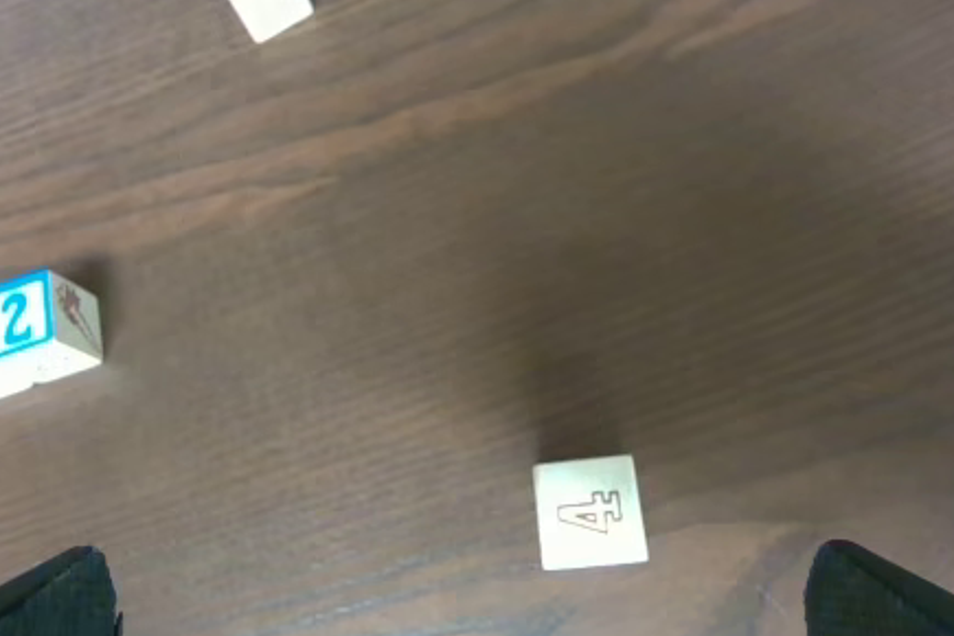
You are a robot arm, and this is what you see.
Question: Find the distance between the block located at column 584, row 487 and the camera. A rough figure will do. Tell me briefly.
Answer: 206 mm.

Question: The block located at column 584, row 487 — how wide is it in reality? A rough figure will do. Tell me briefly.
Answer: 29 mm wide.

